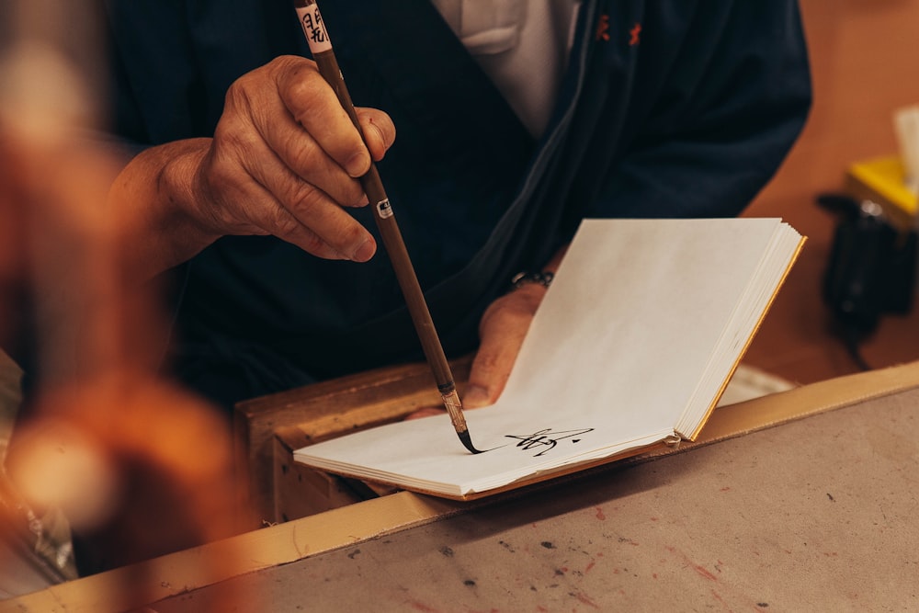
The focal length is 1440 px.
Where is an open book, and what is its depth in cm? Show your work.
Pixel: (599, 358)
Edges: (368, 480), (798, 233)
Apparent size = √((798 − 368)² + (480 − 233)²) = 496 px
Real size ≈ 22.0 cm
Distance = focal length × real size / apparent size = 1440 × 22.0 / 496 = 63.9 cm
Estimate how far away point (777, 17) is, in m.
0.820
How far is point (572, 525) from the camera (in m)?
0.577
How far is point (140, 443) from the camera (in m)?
0.740
